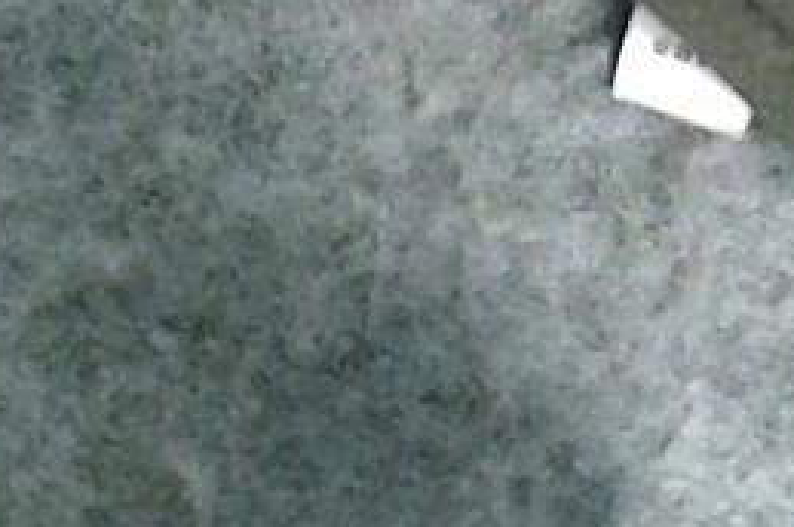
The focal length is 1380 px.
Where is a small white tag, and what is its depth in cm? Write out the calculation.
Location: (679, 65)
Opposite edges: (617, 50), (734, 89)
Size in pixels = √((734 − 617)² + (89 − 50)²) = 123 px
Actual size ≈ 1.2 cm
Distance = focal length × actual size / size in pixels = 1380 × 1.2 / 123 = 13.5 cm
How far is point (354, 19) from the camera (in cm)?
13.8
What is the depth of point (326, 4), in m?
0.138
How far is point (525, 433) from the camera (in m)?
0.137
